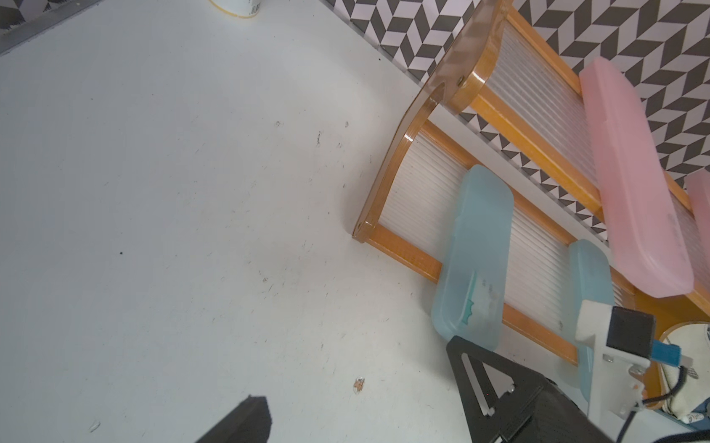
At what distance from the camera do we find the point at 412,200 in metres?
0.336

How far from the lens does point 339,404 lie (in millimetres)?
232

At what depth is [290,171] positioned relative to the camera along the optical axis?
30.2 cm

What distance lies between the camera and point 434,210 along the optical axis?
343mm

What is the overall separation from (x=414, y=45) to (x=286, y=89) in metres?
0.212

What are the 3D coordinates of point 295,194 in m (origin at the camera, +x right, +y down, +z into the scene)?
(-0.057, -0.024, 0.294)

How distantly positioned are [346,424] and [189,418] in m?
0.115

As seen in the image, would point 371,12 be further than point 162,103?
Yes

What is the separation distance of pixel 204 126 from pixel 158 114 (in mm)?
35

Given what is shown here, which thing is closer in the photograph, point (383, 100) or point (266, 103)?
point (266, 103)

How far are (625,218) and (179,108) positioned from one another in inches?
14.84

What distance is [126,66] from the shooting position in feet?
0.947

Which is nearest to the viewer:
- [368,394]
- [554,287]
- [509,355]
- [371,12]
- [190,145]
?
[368,394]

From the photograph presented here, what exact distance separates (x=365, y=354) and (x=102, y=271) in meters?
0.206

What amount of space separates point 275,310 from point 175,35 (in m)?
0.277

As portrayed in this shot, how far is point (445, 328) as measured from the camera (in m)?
0.265

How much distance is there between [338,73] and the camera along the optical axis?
382 millimetres

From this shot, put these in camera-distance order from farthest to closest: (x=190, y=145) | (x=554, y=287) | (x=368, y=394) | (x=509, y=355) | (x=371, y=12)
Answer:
(x=371, y=12) > (x=554, y=287) > (x=509, y=355) > (x=190, y=145) > (x=368, y=394)

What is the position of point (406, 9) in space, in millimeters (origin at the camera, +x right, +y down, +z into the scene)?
(73, -270, 400)

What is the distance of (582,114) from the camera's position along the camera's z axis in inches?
9.61

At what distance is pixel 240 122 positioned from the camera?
0.304 meters

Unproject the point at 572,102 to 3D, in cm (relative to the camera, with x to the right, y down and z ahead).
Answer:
(19.9, -10.2, 24.4)

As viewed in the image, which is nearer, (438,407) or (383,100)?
(438,407)
